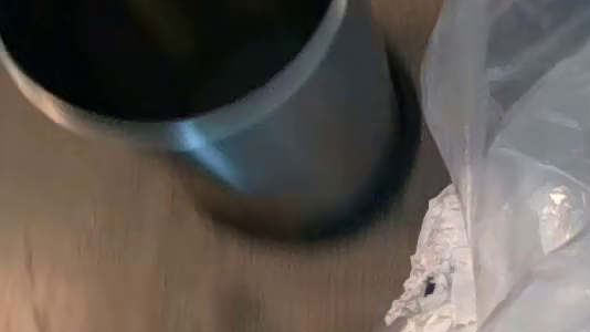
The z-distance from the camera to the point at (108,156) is 709 millimetres.
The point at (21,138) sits 733 millimetres from the camera.
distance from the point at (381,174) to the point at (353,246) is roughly 70 millimetres
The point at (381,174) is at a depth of 624 millimetres.
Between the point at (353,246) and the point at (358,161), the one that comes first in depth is the point at (358,161).
